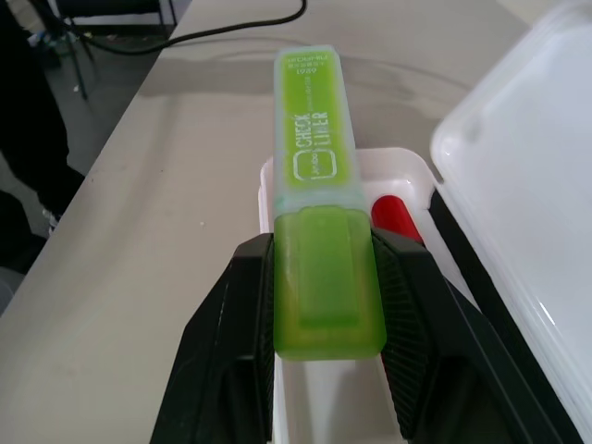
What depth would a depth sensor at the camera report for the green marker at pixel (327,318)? 7.9 cm
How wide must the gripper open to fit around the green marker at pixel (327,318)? 2.5 cm
